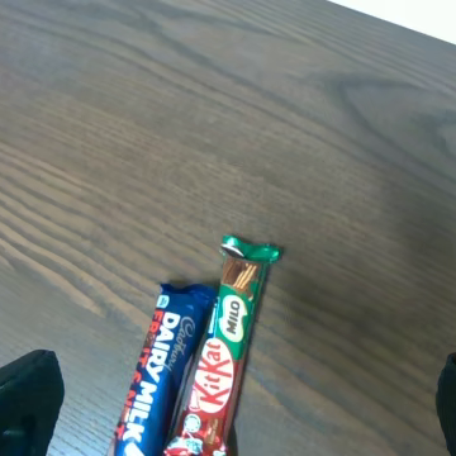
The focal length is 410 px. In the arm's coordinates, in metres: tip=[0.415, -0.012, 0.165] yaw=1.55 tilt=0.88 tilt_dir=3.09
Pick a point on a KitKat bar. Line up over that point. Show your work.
KitKat bar: pixel (202, 428)
Spot straight below the gripper: (233, 398)
Error right in the image ≈ -0.018 m
Error up in the image ≈ -0.016 m
Image right, in the arm's axes = (cos(yaw), sin(yaw)) = (cos(1.55), sin(1.55)) = (0.021, 1.000)
Image up, in the arm's axes = (-sin(yaw), cos(yaw)) = (-1.000, 0.021)
Move = error right × image right + error up × image up = -0.018 × (0.021, 1.000) + (-0.016) × (-1.000, 0.021) = (0.016, -0.018) m
New position = tip + move = (0.415, -0.012) + (0.016, -0.018) = (0.431, -0.030) m
Length of the move = √(0.016² + (-0.018)²) = 0.024 m
Lined up before moving (within 0.02 m)? 0.024 ≥ 0.02, so no
